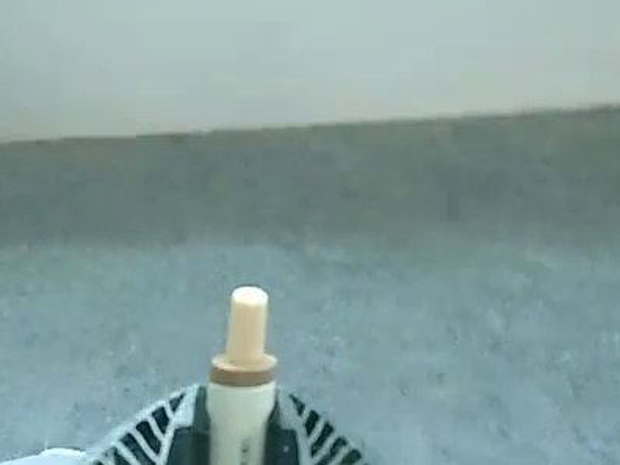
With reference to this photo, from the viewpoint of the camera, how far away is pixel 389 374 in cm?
37.3

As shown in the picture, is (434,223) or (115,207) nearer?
(434,223)

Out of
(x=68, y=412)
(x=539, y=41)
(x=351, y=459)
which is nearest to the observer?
(x=351, y=459)

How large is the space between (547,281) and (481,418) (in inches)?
3.57

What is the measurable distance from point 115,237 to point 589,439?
326mm

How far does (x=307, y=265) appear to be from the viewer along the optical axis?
43.6 cm

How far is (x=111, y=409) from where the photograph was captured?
397mm

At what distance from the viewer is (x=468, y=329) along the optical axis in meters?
0.382

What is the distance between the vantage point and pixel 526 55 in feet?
1.491

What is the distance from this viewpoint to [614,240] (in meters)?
0.400

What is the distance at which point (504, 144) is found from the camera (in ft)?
1.530

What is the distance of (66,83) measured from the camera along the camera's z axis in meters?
0.531

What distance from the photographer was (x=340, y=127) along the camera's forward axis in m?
0.514

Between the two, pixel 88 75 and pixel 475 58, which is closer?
pixel 475 58

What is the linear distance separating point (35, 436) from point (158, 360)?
0.082 meters

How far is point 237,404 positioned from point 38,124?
0.508 metres

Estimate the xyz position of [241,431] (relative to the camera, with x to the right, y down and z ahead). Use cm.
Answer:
(-1.1, 3.3, 11.7)

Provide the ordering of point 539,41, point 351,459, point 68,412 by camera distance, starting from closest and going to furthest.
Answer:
1. point 351,459
2. point 68,412
3. point 539,41

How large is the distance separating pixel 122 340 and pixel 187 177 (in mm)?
140

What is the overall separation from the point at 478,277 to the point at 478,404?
7.9cm

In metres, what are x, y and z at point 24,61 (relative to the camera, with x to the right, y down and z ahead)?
(-0.211, -0.126, 0.522)

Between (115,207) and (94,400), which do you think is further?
(115,207)

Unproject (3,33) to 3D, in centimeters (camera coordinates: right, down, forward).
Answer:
(-21.9, -14.2, 50.7)
